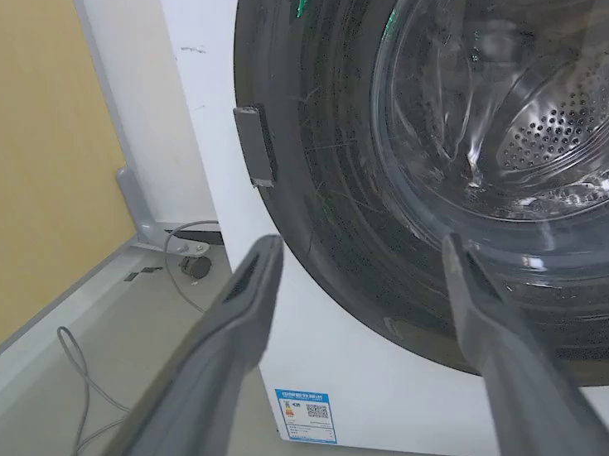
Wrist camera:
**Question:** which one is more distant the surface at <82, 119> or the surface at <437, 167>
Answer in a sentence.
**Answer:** The surface at <82, 119> is the more distant one.

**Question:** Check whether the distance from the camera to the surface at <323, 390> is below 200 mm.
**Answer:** No.

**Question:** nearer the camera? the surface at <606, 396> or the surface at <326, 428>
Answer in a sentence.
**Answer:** That would be the surface at <606, 396>.

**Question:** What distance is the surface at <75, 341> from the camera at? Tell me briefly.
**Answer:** Roughly 905 mm.

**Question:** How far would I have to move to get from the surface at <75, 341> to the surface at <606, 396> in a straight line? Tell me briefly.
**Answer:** Somewhere around 947 mm.

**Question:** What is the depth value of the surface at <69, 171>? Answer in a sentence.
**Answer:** The camera is 913 mm from the surface at <69, 171>.

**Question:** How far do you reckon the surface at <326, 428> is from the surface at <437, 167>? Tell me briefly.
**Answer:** Looks like 381 mm.

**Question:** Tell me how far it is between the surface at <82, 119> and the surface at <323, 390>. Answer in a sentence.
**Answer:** I'd say 782 mm.

